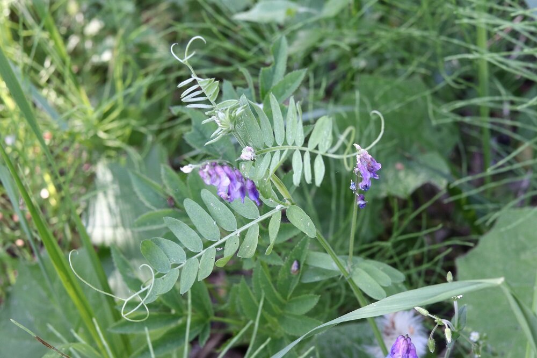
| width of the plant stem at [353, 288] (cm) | 0.3 |
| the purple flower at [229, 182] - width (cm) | 1.3 |
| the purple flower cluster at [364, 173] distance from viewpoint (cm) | 31.0 |
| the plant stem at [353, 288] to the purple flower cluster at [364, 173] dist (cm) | 6.0 |
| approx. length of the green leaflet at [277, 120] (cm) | 2.2 |
